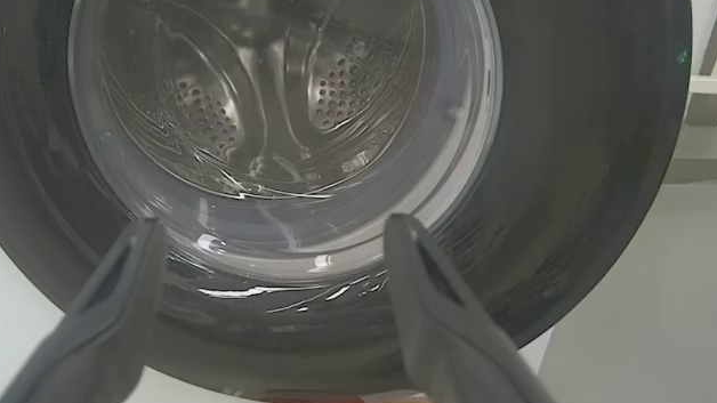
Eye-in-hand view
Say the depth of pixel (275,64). Approx. 42.6 cm.
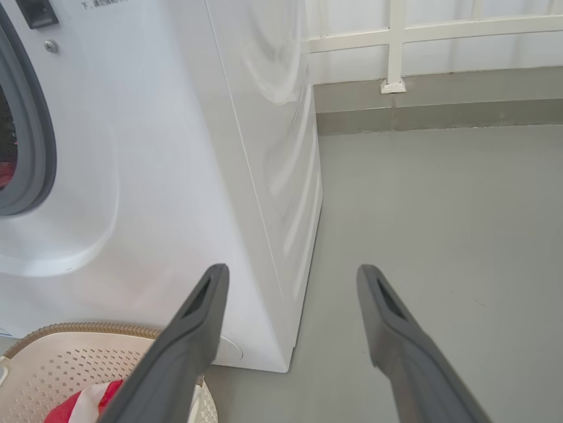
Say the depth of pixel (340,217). Approx. 68.4 cm.
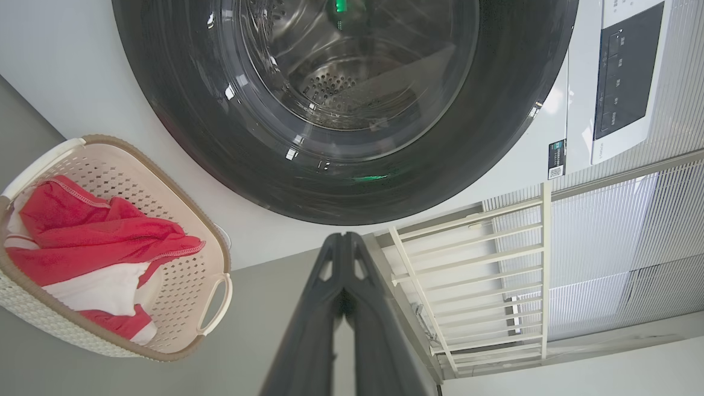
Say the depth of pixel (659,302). Approx. 193.2 cm.
